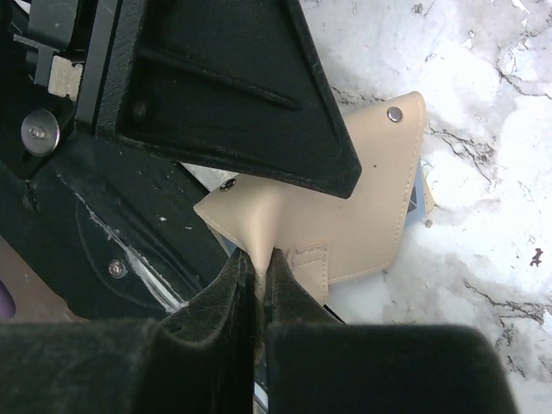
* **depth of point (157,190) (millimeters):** 230
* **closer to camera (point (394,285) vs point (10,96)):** point (394,285)
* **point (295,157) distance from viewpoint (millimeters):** 121
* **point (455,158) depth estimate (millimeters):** 189
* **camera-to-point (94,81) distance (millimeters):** 88
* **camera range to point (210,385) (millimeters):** 52
